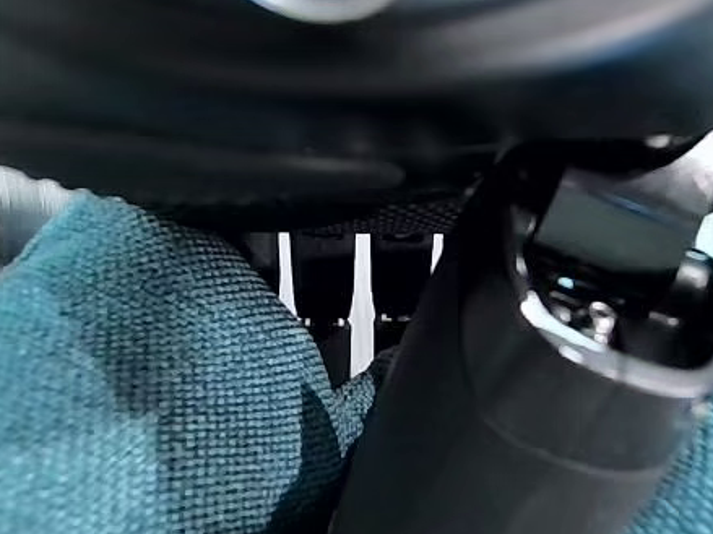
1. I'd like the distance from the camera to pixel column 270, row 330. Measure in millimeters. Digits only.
80
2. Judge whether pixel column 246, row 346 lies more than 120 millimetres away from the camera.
No.
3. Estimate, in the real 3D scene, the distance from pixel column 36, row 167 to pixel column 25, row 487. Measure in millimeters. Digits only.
46
